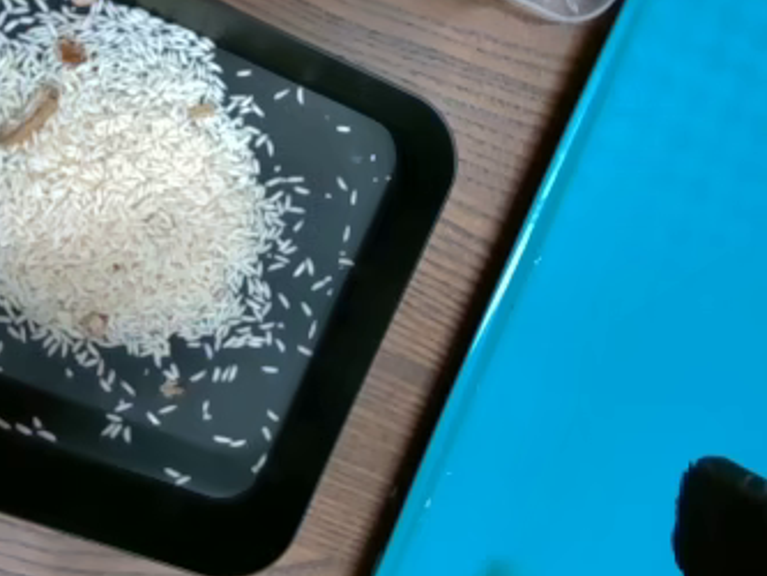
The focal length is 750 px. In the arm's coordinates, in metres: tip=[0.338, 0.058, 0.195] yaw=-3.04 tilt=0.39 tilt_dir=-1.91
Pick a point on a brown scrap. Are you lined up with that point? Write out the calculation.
Brown scrap: at (14, 130)
Going straight down, the gripper lands at: (230, 254)
Offset right in the picture ≈ -0.078 m
Offset up in the picture ≈ 0.046 m
Picture right, in the arm's axes = (cos(yaw), sin(yaw)) = (cos(-3.04), sin(-3.04)) = (-0.995, -0.101)
Picture up, in the arm's axes = (-sin(yaw), cos(yaw)) = (0.101, -0.995)
Move = offset right · picture right + offset up · picture up = -0.078 · (-0.995, -0.101) + 0.046 · (0.101, -0.995) = (0.082, -0.038) m
Goal = tip + move = (0.338, 0.058) + (0.082, -0.038) = (0.420, 0.020) m
Distance to move = √(0.082² + (-0.038)²) = 0.090 m
Lined up (within 0.02 m)? 0.090 ≥ 0.02, so no
